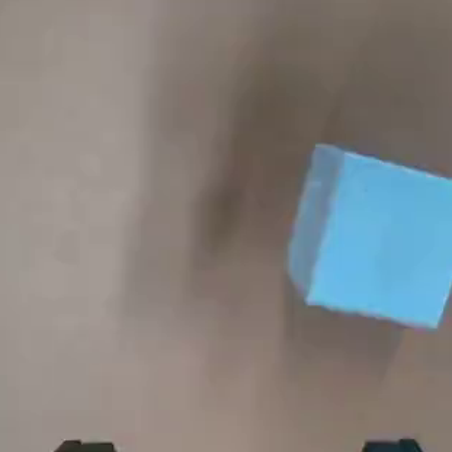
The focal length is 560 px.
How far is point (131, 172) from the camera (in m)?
0.26
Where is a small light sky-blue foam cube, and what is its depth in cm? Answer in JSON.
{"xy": [384, 234], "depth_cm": 22.1}
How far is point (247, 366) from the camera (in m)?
0.29
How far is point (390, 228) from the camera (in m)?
0.22
